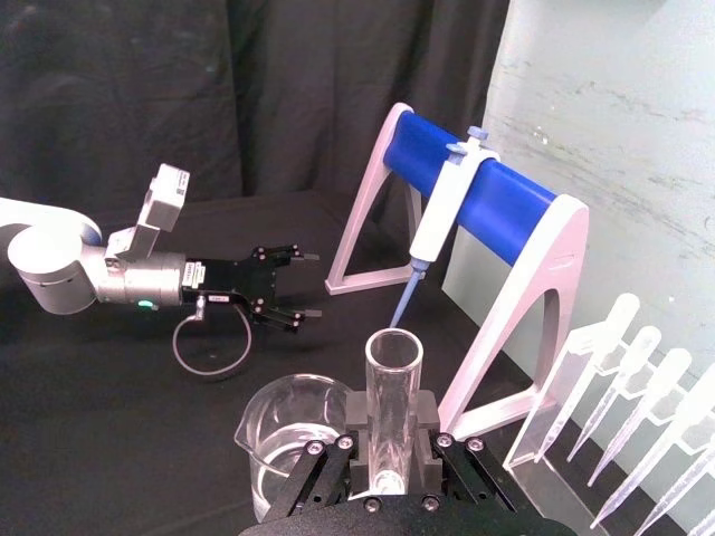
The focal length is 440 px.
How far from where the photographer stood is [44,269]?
0.401m

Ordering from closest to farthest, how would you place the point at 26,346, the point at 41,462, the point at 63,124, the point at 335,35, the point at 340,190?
1. the point at 41,462
2. the point at 26,346
3. the point at 63,124
4. the point at 335,35
5. the point at 340,190

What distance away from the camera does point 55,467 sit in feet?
1.329

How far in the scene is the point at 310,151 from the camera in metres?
0.891

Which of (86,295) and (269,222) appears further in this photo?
(269,222)

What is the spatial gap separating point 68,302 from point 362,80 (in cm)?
63.3

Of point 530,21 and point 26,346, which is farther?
point 530,21

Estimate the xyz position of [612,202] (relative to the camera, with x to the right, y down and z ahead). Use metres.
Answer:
(0.419, -0.108, 0.715)

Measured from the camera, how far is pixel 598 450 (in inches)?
19.05

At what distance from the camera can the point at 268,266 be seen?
19.78 inches

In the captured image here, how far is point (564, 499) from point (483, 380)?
161 mm

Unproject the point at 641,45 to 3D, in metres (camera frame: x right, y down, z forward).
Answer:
(0.424, -0.333, 0.649)

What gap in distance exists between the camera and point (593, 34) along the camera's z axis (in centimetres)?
71.1

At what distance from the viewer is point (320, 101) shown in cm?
83.6

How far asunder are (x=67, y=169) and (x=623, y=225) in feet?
3.018

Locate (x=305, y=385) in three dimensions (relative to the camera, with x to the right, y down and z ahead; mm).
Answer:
(-43, 99, 372)

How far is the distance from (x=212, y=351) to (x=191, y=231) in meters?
0.305

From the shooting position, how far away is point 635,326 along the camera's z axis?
0.713m

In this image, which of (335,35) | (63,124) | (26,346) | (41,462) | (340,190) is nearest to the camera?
(41,462)

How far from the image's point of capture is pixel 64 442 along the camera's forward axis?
0.426 metres

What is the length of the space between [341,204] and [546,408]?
614 millimetres

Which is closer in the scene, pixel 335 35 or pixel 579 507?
pixel 579 507

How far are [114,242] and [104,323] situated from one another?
195 millimetres
